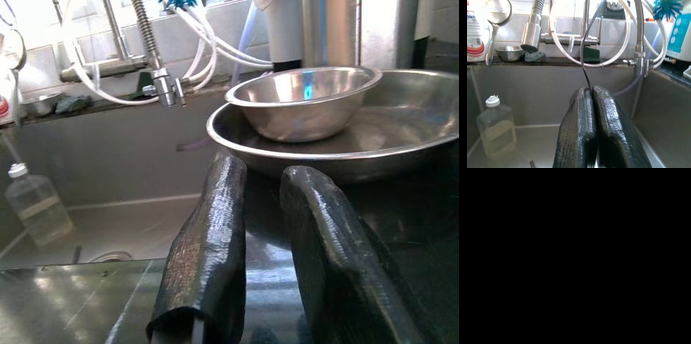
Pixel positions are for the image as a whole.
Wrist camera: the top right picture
Query: Depth check: is the spot at <629, 60> in front of the spot at <651, 110> from the camera's point of view?
Result: yes
Query: At what distance from the camera does the spot at <652, 88> appear? I need it in centimetres. Just the number.
Result: 39.4
Query: Depth to the spot at <675, 43>, please. I need it in centimetres. Just the number.
Result: 39.1
Query: camera to the spot at <540, 28> distance pls
I need it in centimetres. Just the number.
Result: 19.0
Query: Can you measure the spot at <675, 43> to the spot at <652, 88>? I need it in centimetres. Just the number.
Result: 14.4
